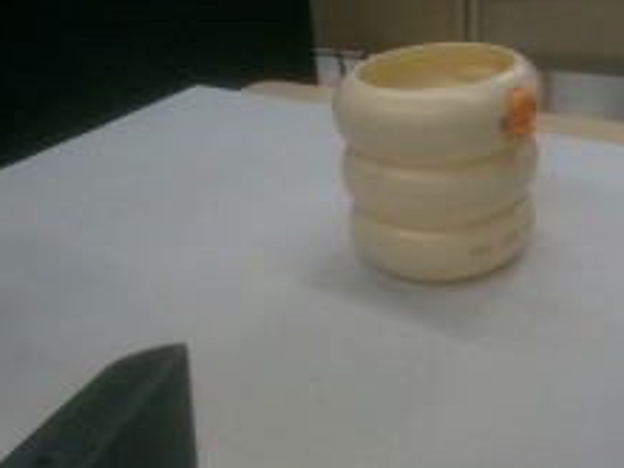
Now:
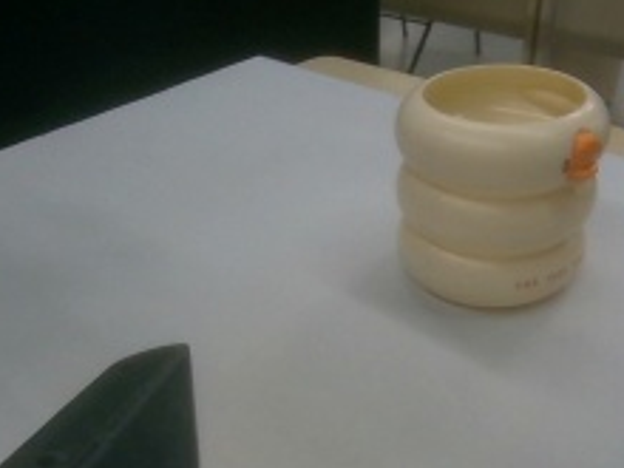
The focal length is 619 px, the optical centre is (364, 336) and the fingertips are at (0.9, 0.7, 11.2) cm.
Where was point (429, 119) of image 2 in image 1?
[366, 96]
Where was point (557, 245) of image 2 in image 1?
[506, 209]
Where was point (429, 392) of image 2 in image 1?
[398, 367]
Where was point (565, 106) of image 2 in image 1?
[497, 72]
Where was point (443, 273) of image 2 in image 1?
[397, 251]
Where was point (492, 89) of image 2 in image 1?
[426, 68]
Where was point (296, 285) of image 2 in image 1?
[254, 283]
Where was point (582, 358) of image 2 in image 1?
[547, 319]
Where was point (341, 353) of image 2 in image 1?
[306, 340]
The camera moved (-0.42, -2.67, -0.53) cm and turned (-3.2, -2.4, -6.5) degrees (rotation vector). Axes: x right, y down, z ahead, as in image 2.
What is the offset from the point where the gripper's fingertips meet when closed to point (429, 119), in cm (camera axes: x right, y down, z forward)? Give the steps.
Same point in image 1: (366, 96)
Lens distortion: small
With the camera's turn undone = (366, 96) rotated by (3.2, 2.4, 6.5) degrees = (422, 58)
Disparity in y = 58 − 119 = -61 px
Pixels from centre = 58 − 336 = -278 px
Depth = (focal length × move down − pixels from centre × move ahead) / disparity = (619 × (-2.67) − (-278) × (-0.53)) / (-61) = (-1652.73 − 147.34) / (-61) = -1800.07 / (-61) = 29.5 cm
Right of the camera = (x − centre x) × depth / focal length = (429 − 364) × 29.5 / 619 = 3.1 cm
Down from the camera = (y − centre y) × depth / focal length = (119 − 336) × 29.5 / 619 = -10.3 cm
From the fingertips = (right, down, depth) − fingertips = (3.1, -10.3, 29.5) − (0.9, 0.7, 11.2) = (2.2, -11.0, 18.3) cm
If I closed now, would that point be between the fingertips? no
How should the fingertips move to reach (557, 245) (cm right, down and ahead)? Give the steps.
Same point in image 1: (506, 209)
Lens distortion: small
With the camera's turn undone = (506, 209) rotated by (3.2, 2.4, 6.5) degrees = (551, 190)
Disparity in y = 190 − 245 = -55 px
Pixels from centre = 190 − 336 = -146 px
Depth = (focal length × move down − pixels from centre × move ahead) / disparity = (619 × (-2.67) − (-146) × (-0.53)) / (-55) = (-1652.73 − 77.38) / (-55) = -1730.11 / (-55) = 31.5 cm
Right of the camera = (x − centre x) × depth / focal length = (557 − 364) × 31.5 / 619 = 9.8 cm
Down from the camera = (y − centre y) × depth / focal length = (245 − 336) × 31.5 / 619 = -4.6 cm
From the fingertips = (right, down, depth) − fingertips = (9.8, -4.6, 31.5) − (0.9, 0.7, 11.2) = (8.9, -5.3, 20.3) cm
If I closed now, would that point be between the fingertips? no
